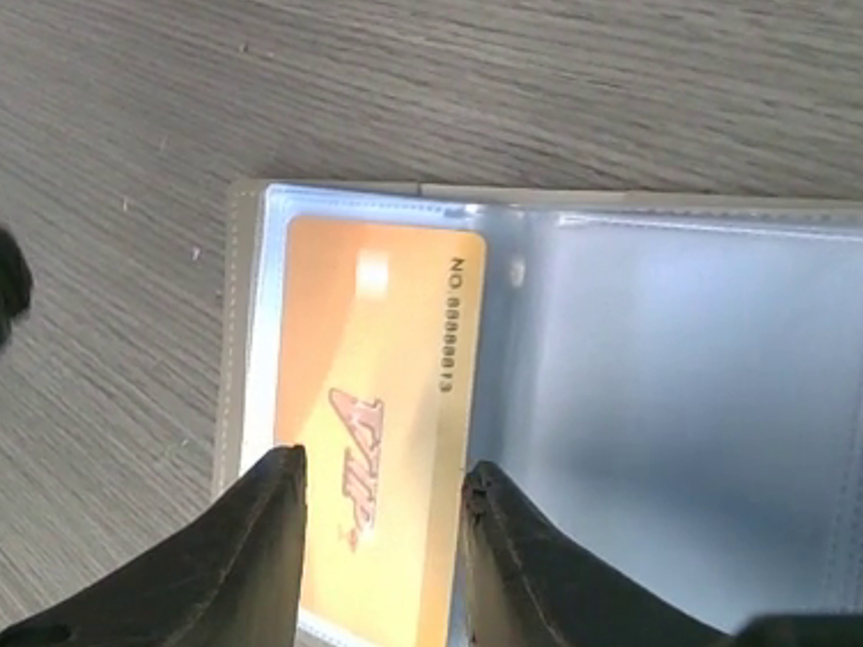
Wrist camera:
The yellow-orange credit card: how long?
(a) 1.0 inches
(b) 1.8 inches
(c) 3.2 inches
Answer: (c) 3.2 inches
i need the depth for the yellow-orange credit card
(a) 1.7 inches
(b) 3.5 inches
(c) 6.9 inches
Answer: (c) 6.9 inches
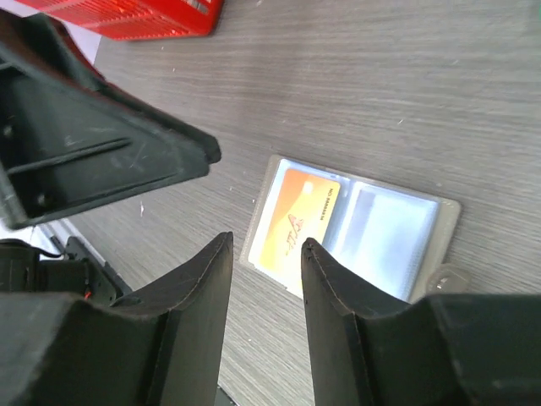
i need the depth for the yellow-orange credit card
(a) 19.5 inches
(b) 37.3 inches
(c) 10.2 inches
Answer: (c) 10.2 inches
